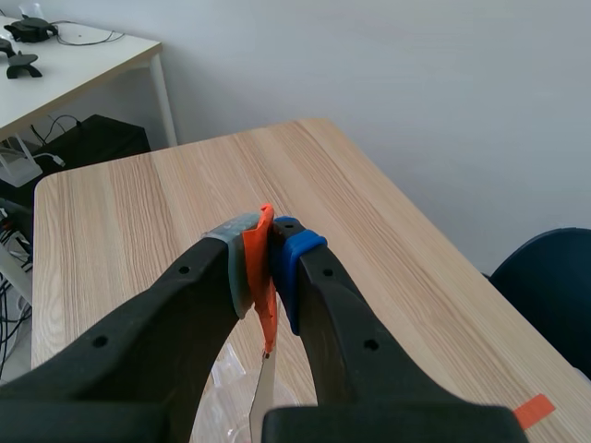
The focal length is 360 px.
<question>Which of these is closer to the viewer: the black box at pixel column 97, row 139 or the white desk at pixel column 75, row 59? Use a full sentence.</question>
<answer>Between the black box at pixel column 97, row 139 and the white desk at pixel column 75, row 59, the one more in the foreground is the white desk.</answer>
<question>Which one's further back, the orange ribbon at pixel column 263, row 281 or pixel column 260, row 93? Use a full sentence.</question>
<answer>Looking at the orange ribbon at pixel column 263, row 281 and pixel column 260, row 93, the one further back is pixel column 260, row 93.</answer>
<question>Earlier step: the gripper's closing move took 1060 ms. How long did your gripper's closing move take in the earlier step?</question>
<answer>1060 ms</answer>
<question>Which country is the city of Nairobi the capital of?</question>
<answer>Kenya</answer>
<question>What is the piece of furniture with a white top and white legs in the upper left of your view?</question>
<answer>It is a white desk.</answer>
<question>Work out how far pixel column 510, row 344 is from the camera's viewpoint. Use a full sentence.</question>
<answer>From the viewpoint of this photo, pixel column 510, row 344 is 46.5cm away.</answer>
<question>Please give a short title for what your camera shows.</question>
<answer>Robot gripper above a wooden table</answer>
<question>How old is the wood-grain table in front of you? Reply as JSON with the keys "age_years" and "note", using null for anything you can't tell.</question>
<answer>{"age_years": null, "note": "The table's age can't be told from a photo."}</answer>
